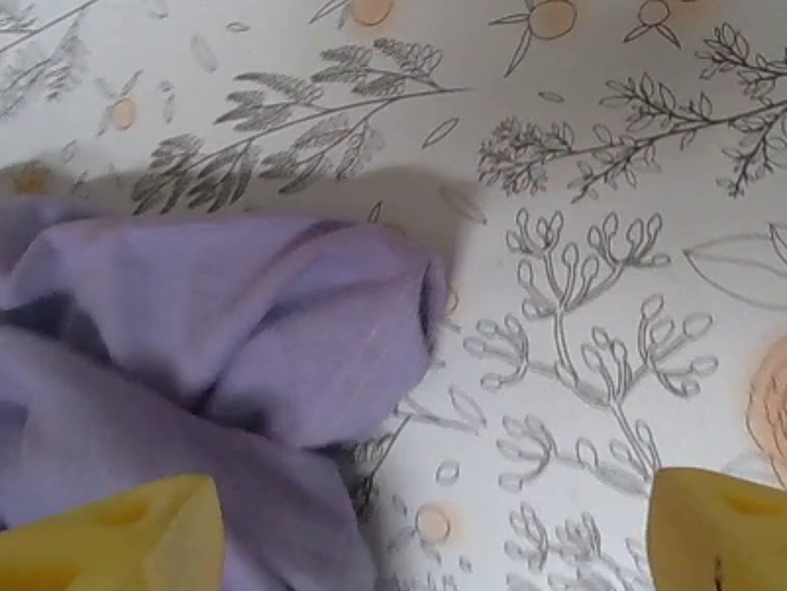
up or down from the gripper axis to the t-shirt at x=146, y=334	down
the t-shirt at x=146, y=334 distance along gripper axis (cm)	9.7
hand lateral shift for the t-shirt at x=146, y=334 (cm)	7.3 left
